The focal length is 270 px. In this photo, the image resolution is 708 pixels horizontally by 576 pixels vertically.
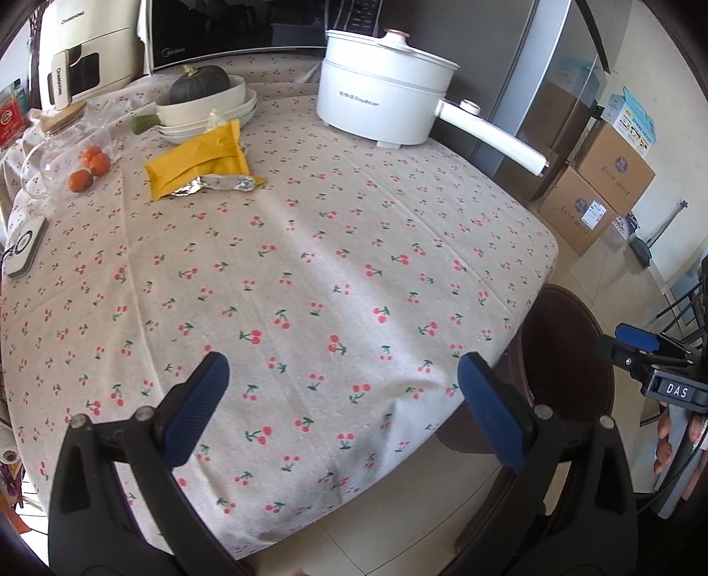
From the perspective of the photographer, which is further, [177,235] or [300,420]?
[177,235]

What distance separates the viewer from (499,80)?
39.1 cm

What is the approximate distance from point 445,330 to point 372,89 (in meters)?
0.344

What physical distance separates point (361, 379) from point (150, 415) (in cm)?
15.5

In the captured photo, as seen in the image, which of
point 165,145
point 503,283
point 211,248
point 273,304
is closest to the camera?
point 273,304

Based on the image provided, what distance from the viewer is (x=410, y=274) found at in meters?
0.247

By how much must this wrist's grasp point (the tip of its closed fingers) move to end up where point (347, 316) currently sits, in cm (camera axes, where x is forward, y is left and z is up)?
(9.2, -0.4, 0.4)

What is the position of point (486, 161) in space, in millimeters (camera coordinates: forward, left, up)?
(528, -333, 274)

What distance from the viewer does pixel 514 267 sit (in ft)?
0.941

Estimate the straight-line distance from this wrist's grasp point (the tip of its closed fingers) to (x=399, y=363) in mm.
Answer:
85

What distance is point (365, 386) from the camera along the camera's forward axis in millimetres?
191

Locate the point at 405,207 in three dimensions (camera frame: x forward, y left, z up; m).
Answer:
(0.313, -0.076, 0.086)

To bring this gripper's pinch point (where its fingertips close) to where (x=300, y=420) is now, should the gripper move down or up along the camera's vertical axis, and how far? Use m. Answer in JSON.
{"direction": "down", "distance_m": 0.063}

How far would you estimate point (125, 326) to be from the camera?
174 millimetres

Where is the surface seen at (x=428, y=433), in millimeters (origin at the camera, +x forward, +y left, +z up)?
(188, -70, -126)

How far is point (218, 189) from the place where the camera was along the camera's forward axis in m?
0.280

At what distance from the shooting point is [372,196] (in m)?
0.314

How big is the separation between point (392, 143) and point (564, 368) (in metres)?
0.519

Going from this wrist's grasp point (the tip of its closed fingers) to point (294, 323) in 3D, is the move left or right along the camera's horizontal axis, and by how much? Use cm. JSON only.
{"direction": "left", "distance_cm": 3.7}

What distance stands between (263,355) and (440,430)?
0.415 meters

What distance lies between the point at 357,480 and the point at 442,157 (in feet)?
1.627

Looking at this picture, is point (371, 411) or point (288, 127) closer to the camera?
point (371, 411)

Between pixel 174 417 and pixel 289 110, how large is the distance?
541 mm

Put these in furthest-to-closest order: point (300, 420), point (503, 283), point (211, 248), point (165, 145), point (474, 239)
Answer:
point (165, 145)
point (474, 239)
point (503, 283)
point (211, 248)
point (300, 420)

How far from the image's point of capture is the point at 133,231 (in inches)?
9.00

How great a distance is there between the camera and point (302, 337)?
0.673 feet
